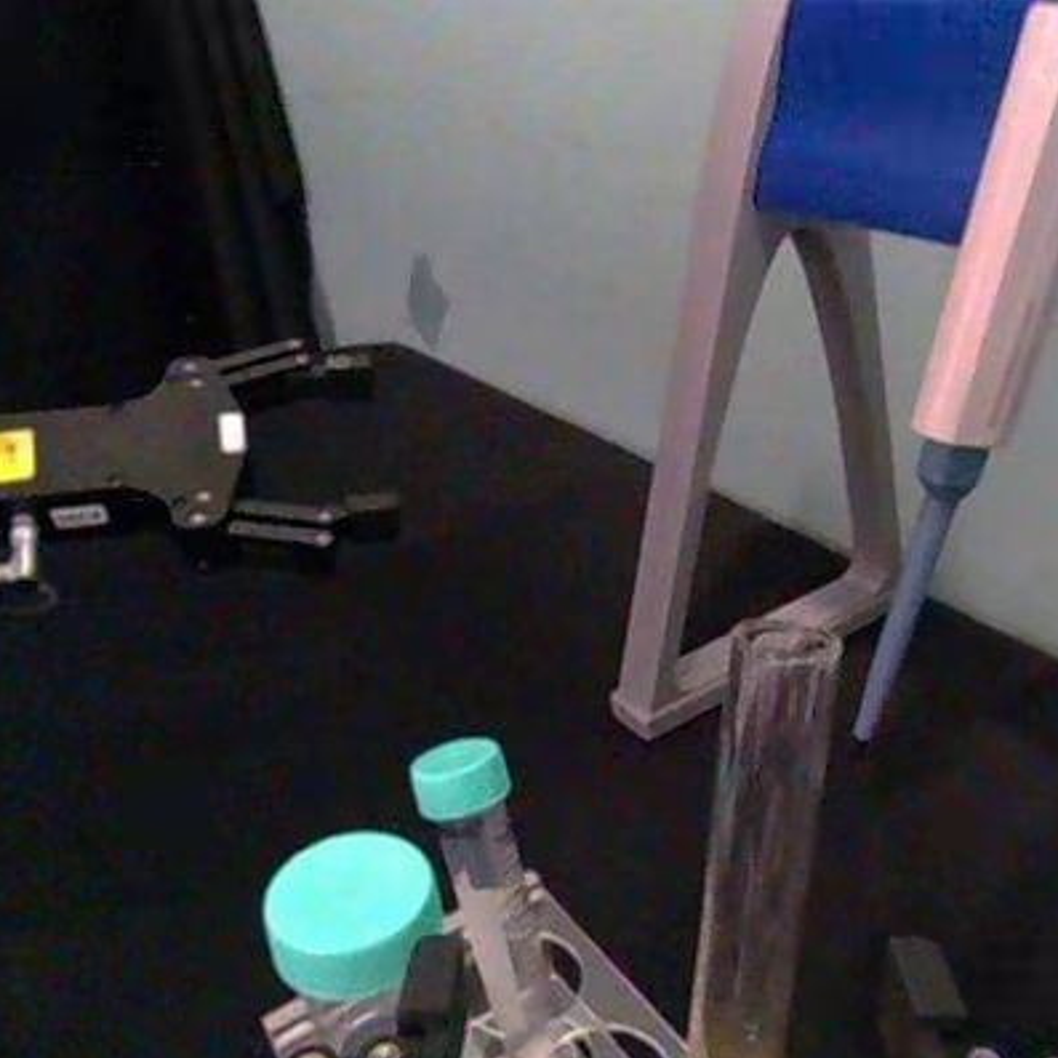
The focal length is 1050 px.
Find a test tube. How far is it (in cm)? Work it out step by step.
Pixel: (755, 854)
Endpoints: (704, 896), (804, 909)
Apparent span = √((804 - 704)² + (909 - 896)²) = 101 px
Physical span ≈ 1.8 cm
Depth = focal length × physical span / apparent span = 1050 × 1.8 / 101 = 18.7 cm
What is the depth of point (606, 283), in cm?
63.6
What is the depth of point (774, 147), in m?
0.338
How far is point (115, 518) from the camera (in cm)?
37.1
